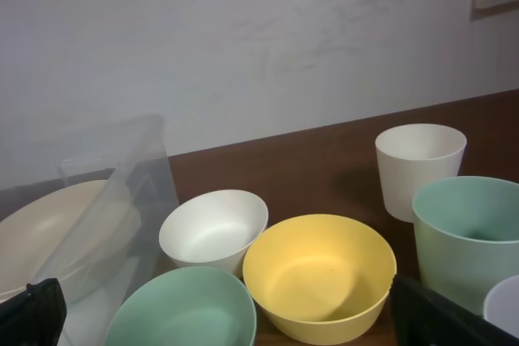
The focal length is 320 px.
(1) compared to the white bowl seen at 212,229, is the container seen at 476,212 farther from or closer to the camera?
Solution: closer
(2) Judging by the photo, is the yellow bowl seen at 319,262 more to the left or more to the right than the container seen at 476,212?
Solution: left
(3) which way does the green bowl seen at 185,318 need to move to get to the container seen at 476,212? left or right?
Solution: right
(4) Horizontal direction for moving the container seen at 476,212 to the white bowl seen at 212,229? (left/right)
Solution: left
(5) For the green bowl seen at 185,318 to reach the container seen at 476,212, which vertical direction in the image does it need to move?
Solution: up
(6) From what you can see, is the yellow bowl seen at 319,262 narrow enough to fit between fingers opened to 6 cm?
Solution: no
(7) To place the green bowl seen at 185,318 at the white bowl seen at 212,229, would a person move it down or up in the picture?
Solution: up
